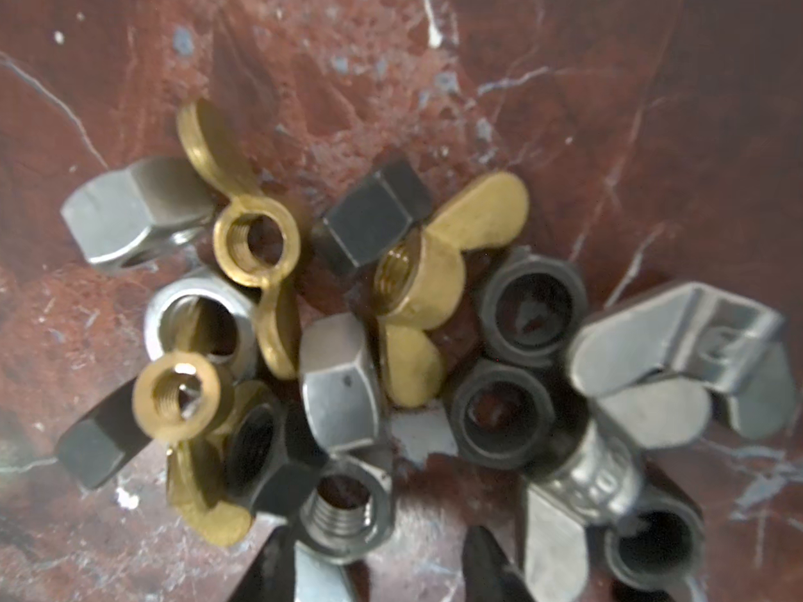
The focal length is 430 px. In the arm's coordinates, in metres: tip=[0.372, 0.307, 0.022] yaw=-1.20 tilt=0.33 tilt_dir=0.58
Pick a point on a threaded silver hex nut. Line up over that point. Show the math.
Threaded silver hex nut: pixel (345, 510)
Spot straight below the gripper: (382, 541)
Error right in the image ≈ -0.009 m
Error up in the image ≈ 0.001 m
Image right, in the arm's axes = (cos(yaw), sin(yaw)) = (cos(-1.20), sin(-1.20)) = (0.362, -0.932)
Image up, in the arm's axes = (-sin(yaw), cos(yaw)) = (0.932, 0.362)
Move = error right × image right + error up × image up = -0.009 × (0.362, -0.932) + 0.001 × (0.932, 0.362) = (-0.002, 0.009) m
Goal = tip + move = (0.372, 0.307) + (-0.002, 0.009) = (0.370, 0.316) m
Length of the move = √((-0.002)² + 0.009²) = 0.009 m
Lined up before moving (within 0.02 m)? 0.009 < 0.02, so yes
